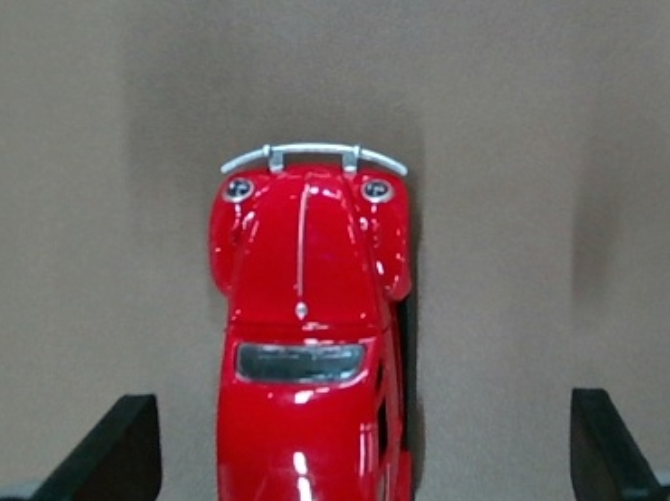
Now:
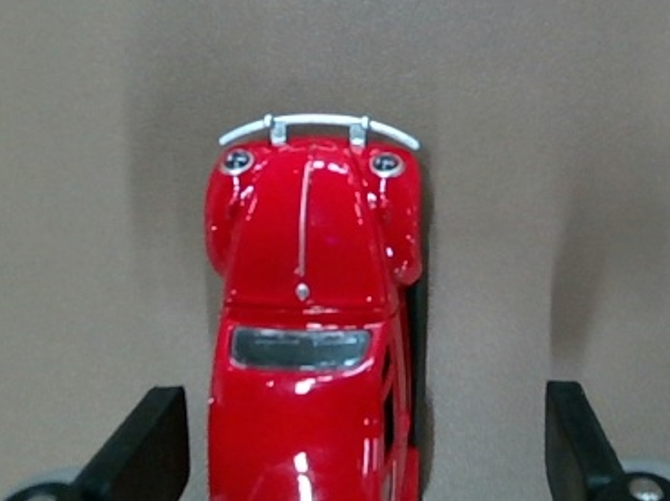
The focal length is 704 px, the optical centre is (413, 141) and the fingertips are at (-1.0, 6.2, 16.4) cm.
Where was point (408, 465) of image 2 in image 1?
[401, 467]
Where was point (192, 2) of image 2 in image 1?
[193, 38]
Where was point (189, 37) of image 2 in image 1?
[190, 70]
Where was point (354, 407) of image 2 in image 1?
[350, 415]
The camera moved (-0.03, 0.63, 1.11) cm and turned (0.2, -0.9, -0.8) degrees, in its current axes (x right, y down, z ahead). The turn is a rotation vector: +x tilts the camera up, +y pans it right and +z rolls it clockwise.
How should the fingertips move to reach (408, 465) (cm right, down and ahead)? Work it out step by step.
Same point in image 1: (401, 467)
Lens distortion: small
Corrected for the turn = (401, 467) rotated by (-0.2, 0.9, 0.8) degrees = (407, 470)
Disparity in y = 470 - 465 = 5 px, too small to triangulate
Depth by eye ≈ 14.6 cm
Right of the camera = (x - centre x) · depth / focal length = (408 - 413) · 14.6 / 704 = -0.1 cm
Down from the camera = (y - centre y) · depth / focal length = (465 - 141) · 14.6 / 704 = 6.7 cm
From the fingertips = (right, down, depth) - fingertips = (-0.1, 6.7, 14.6) - (-1.0, 6.2, 16.4) = (0.9, 0.5, -1.8) cm
Between the fingers? yes
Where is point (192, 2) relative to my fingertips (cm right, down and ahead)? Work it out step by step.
Same point in image 1: (193, 38)
Lens distortion: small
Corrected for the turn = (193, 38) rotated by (-0.2, 0.9, 0.8) degrees = (207, 38)
Disparity in y = 38 - 2 = 36 px
Pixels from centre = 38 - 141 = -103 px
Depth = (focal length · move down - pixels from centre · move ahead) / disparity = (704 · 0.63 - (-103) · 1.11) / 36 = (443.52 - (-114.33)) / 36 = 557.85 / 36 = 15.5 cm
Right of the camera = (x - centre x) · depth / focal length = (192 - 413) · 15.5 / 704 = -4.9 cm
Down from the camera = (y - centre y) · depth / focal length = (2 - 141) · 15.5 / 704 = -3.1 cm
From the fingertips = (right, down, depth) - fingertips = (-4.9, -3.1, 15.5) - (-1.0, 6.2, 16.4) = (-3.9, -9.3, -0.9) cm
Between the fingers? no
